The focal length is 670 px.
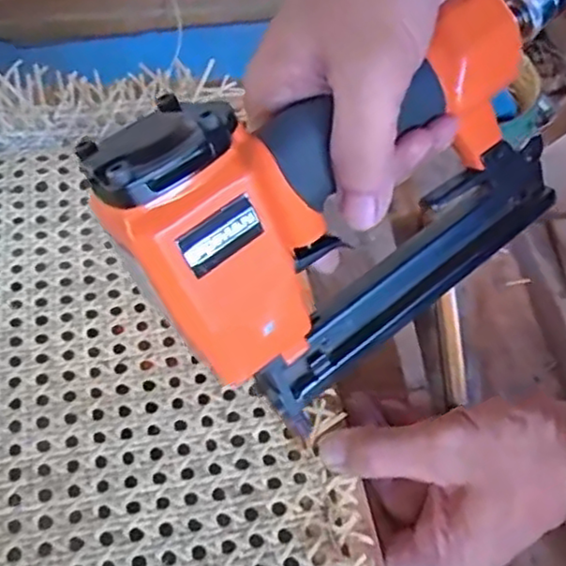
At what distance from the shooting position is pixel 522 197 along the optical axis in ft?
1.161

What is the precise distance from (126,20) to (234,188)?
5.843 ft

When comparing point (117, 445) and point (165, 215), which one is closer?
point (165, 215)

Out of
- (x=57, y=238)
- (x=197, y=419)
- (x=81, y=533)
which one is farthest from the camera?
(x=57, y=238)

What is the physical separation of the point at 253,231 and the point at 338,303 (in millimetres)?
93

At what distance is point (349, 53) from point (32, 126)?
0.984 ft

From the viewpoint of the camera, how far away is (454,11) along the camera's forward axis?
28.0 centimetres

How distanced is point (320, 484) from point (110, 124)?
0.965ft

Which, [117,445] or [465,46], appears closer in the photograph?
[465,46]

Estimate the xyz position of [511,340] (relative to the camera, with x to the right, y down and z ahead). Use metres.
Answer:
(0.181, 0.046, 0.531)

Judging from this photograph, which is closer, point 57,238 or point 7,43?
point 57,238

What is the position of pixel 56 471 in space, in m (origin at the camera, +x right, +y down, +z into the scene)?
(-0.115, 0.096, 0.344)

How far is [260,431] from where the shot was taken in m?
0.361

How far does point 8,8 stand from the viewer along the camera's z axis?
1734mm

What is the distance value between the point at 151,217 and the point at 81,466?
177 millimetres

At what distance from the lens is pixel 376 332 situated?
32.6 cm

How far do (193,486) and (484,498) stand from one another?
0.469 ft

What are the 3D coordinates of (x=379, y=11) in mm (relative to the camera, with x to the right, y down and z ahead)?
(36, -102, 252)

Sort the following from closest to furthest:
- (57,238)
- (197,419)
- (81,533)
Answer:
(81,533)
(197,419)
(57,238)

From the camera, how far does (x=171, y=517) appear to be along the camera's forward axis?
0.334 m

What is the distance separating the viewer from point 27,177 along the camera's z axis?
45.6cm

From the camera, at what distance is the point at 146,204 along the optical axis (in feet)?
0.739

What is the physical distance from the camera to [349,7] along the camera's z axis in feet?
0.832
